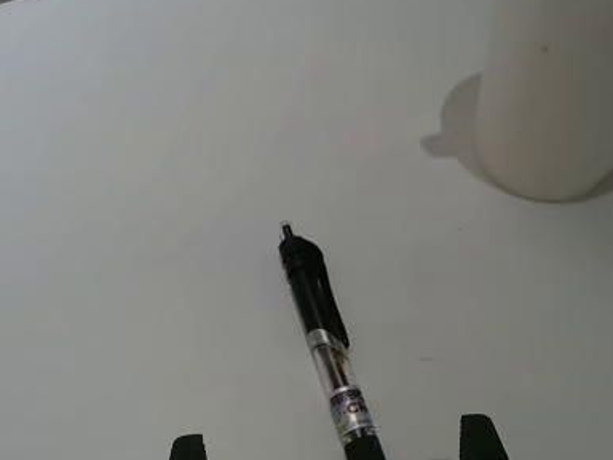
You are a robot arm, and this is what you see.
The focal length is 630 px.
ok so the pen holder located at (609, 56) and the table located at (35, 261), which one is further away from the camera in this shot
a) the table
b) the pen holder
-> a
Depth reading at the black pen located at (334, 377)?
a) 5.7 centimeters
b) 11.1 centimeters
c) 21.4 centimeters
-> c
depth check: the point at (147, 265) vs the point at (8, 436), which is farther
a) the point at (147, 265)
b) the point at (8, 436)
-> a
